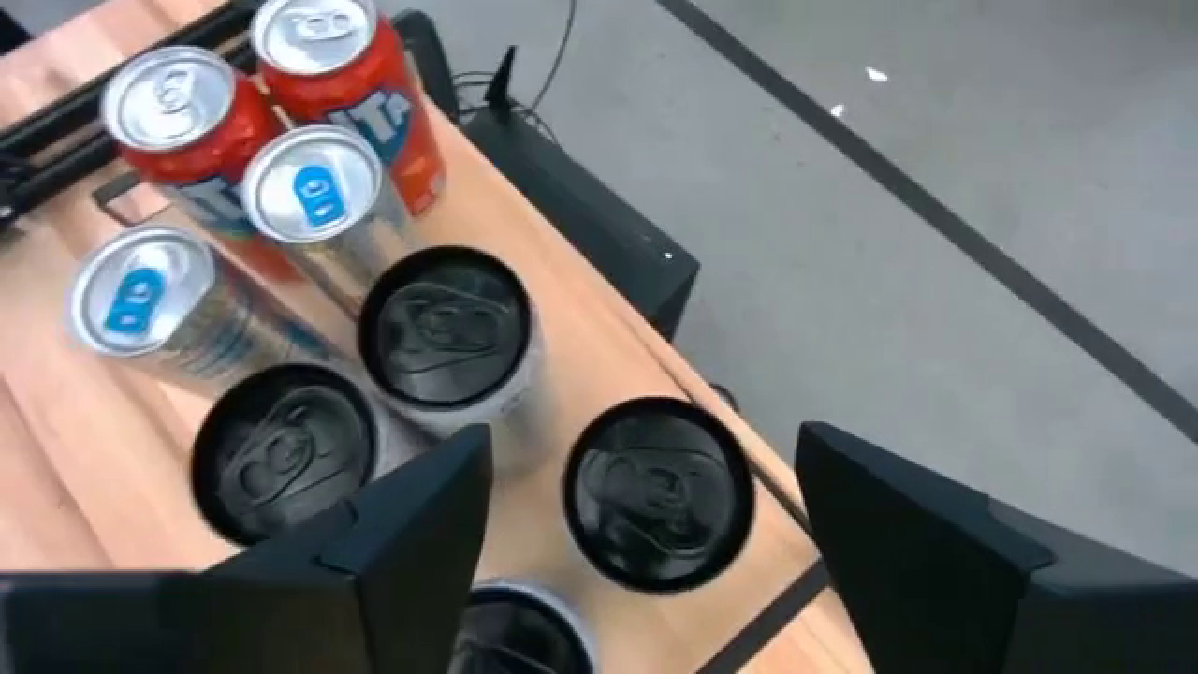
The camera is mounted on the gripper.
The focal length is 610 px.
estimated width of the black-topped can at pixel [659, 478] - 5.4 cm
farther object (the black-topped can at pixel [659, 478] | the silver can at pixel [173, 315]) - the silver can
